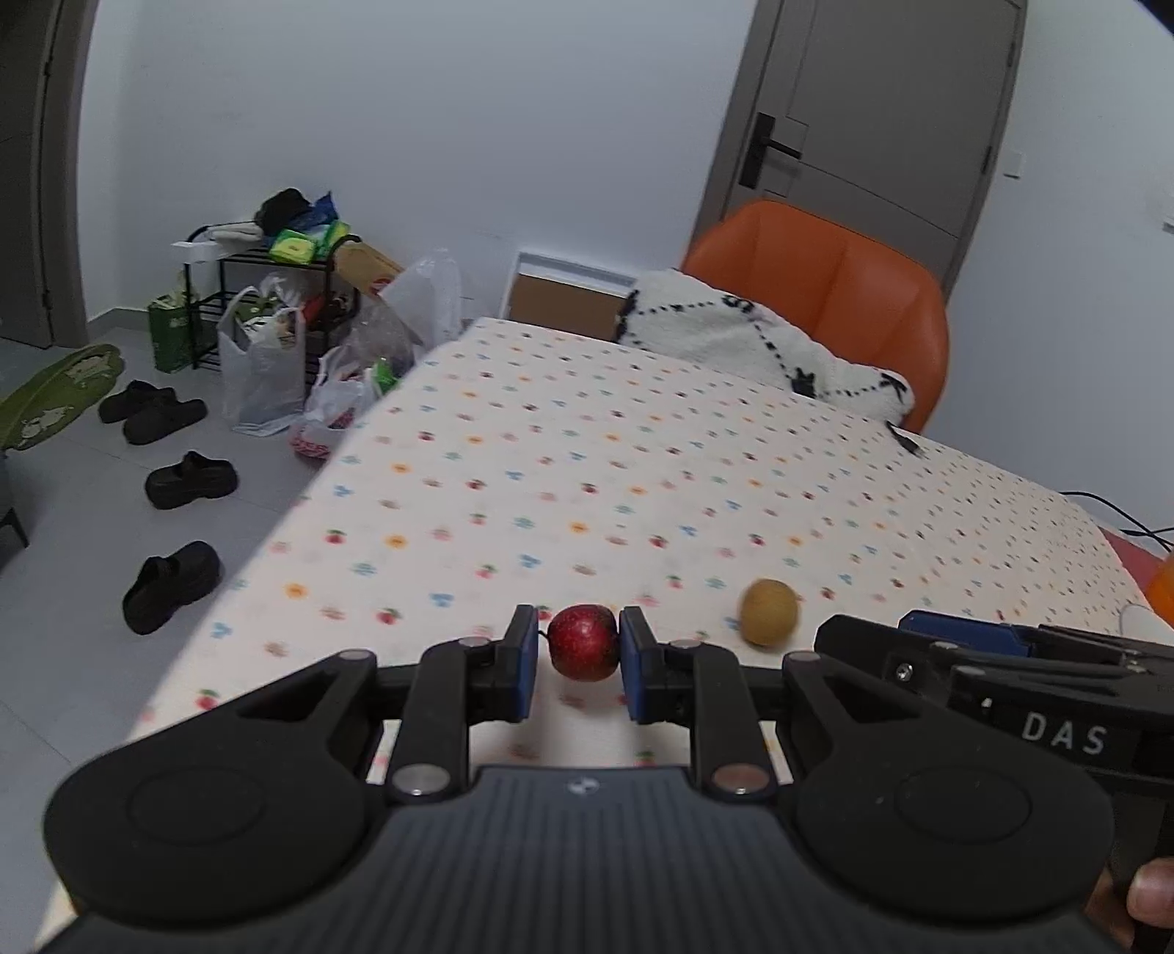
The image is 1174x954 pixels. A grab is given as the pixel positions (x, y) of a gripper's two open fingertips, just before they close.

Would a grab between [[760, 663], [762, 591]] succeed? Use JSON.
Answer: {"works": true}

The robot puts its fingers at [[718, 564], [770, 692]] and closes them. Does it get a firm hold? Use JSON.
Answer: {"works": true}

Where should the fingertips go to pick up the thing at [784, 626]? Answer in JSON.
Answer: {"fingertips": [[693, 605], [824, 639]]}

